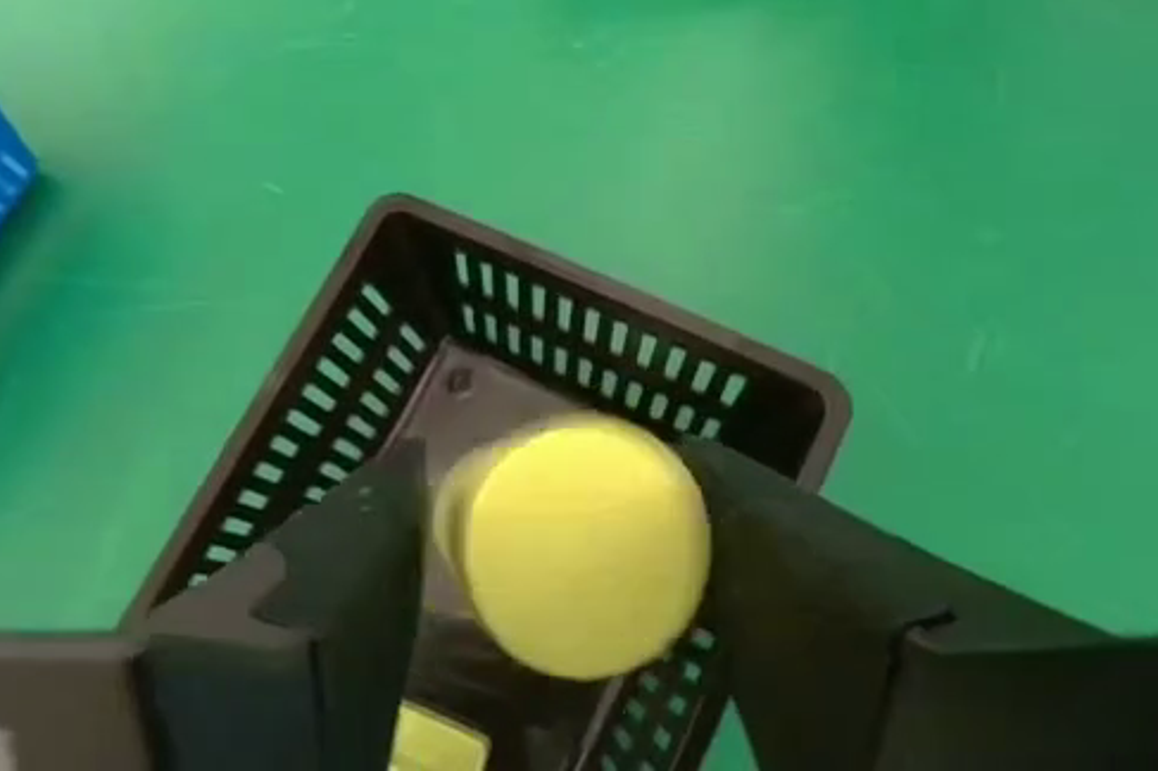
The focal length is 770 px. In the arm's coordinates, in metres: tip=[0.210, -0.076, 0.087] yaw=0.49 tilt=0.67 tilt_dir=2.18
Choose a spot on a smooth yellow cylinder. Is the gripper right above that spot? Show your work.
Smooth yellow cylinder: pixel (574, 541)
Spot straight below the gripper: (550, 484)
Offset right in the image ≈ 0.003 m
Offset up in the image ≈ -0.009 m
Image right, in the arm's axes = (cos(yaw), sin(yaw)) = (cos(0.49), sin(0.49)) = (0.882, 0.471)
Image up, in the arm's axes = (-sin(yaw), cos(yaw)) = (-0.471, 0.882)
Move = offset right · image right + offset up · image up = 0.003 · (0.882, 0.471) + (-0.009) · (-0.471, 0.882) = (0.007, -0.007) m
Target = tip + move = (0.210, -0.076) + (0.007, -0.007) = (0.217, -0.083) m
Length of the move = √(0.007² + (-0.007)²) = 0.010 m
Lined up (within 0.02 m)? 0.010 < 0.02, so yes
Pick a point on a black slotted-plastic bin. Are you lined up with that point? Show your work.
Black slotted-plastic bin: pixel (664, 391)
Spot straight below the gripper: (550, 484)
Offset right in the image ≈ 0.027 m
Offset up in the image ≈ 0.031 m
Image right, in the arm's axes = (cos(yaw), sin(yaw)) = (cos(0.49), sin(0.49)) = (0.882, 0.471)
Image up, in the arm's axes = (-sin(yaw), cos(yaw)) = (-0.471, 0.882)
Move = offset right · image right + offset up · image up = 0.027 · (0.882, 0.471) + 0.031 · (-0.471, 0.882) = (0.009, 0.040) m
Target = tip + move = (0.210, -0.076) + (0.009, 0.040) = (0.219, -0.036) m
Length of the move = √(0.009² + 0.040²) = 0.041 m
Lined up (within 0.02 m)? 0.041 ≥ 0.02, so no
